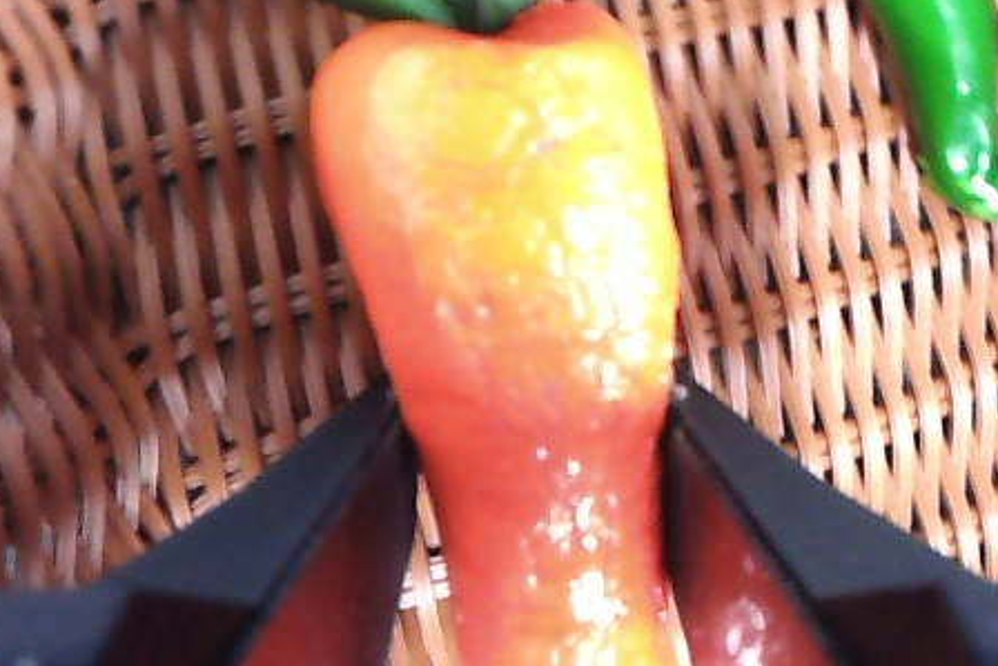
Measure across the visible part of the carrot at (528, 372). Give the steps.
True size ≈ 3.0 cm
Opposite edges: (394, 391), (674, 352)
Size in pixels = √((674 - 394)² + (391 - 352)²) = 283 px
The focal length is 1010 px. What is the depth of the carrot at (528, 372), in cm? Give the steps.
Depth = focal length × true size / size in pixels = 1010 × 3.0 / 283 = 10.7 cm
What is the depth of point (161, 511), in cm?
13.5
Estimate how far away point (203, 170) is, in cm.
13.7
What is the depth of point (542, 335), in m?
0.098
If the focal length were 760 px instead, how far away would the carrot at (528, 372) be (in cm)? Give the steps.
Depth = focal length × true size / size in pixels = 760 × 3.0 / 283 = 8.1 cm
